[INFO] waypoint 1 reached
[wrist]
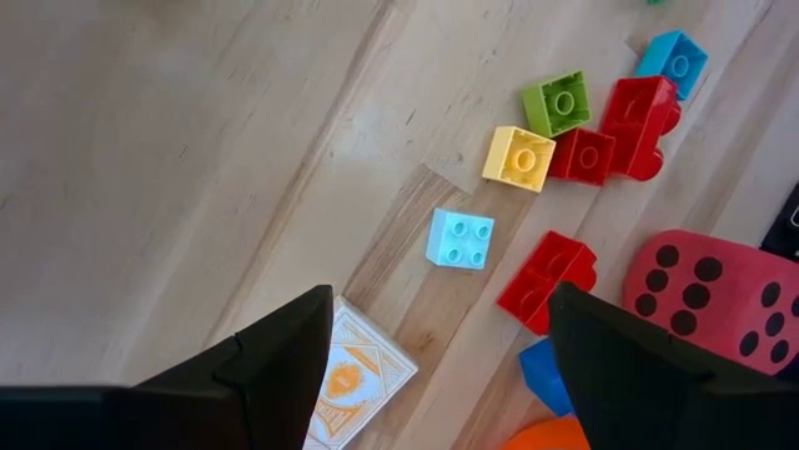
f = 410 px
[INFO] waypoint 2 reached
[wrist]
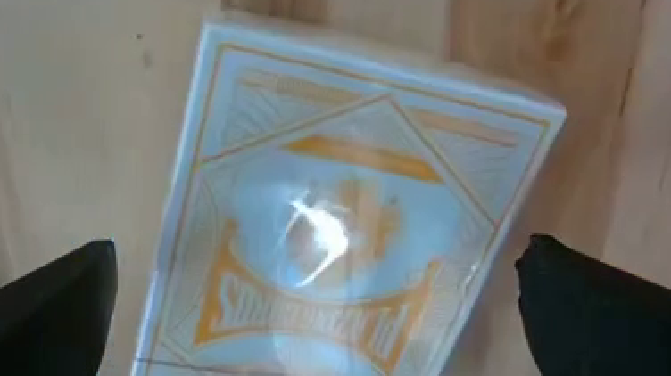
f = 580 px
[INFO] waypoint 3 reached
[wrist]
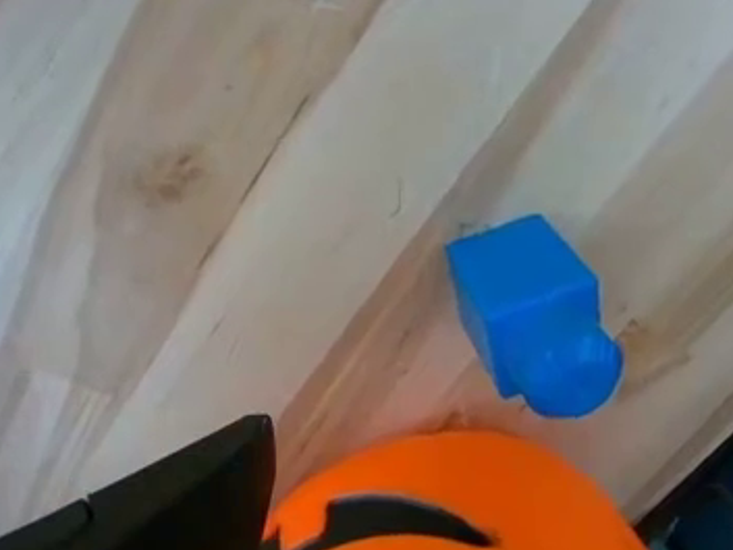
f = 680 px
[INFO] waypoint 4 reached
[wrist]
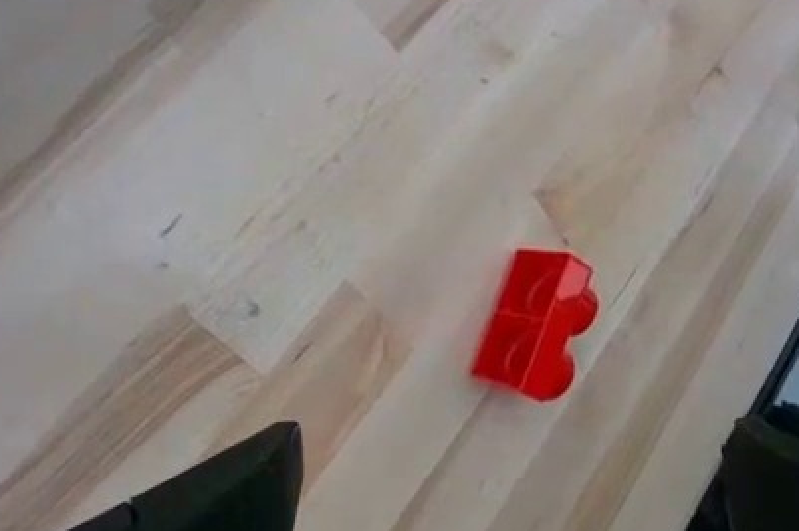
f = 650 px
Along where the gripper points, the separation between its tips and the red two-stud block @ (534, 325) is 16.2 cm.
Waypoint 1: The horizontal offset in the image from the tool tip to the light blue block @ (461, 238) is 2.4 cm right.
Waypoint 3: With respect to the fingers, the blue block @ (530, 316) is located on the right.
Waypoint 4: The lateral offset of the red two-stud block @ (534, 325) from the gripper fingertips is 2.4 cm right.
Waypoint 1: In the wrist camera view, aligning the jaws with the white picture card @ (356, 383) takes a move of 3.7 cm left and 10.9 cm down.
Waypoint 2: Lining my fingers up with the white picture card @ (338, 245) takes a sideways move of 0.4 cm right.
